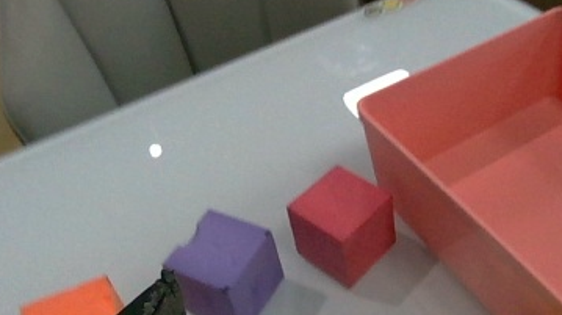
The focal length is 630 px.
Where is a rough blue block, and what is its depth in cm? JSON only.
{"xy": [227, 268], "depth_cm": 44.5}
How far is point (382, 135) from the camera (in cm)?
48.3
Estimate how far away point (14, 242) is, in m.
0.56
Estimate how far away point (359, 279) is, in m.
0.51
